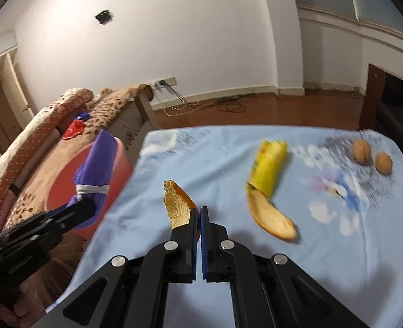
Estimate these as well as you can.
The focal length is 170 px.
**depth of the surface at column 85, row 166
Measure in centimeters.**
12.9 centimeters

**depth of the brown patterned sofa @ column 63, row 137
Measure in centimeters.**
53.0 centimeters

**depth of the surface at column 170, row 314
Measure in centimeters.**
11.8 centimeters

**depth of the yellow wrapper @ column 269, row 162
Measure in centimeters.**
20.4 centimeters

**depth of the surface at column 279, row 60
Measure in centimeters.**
120.4 centimeters

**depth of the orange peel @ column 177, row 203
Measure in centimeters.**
13.3 centimeters

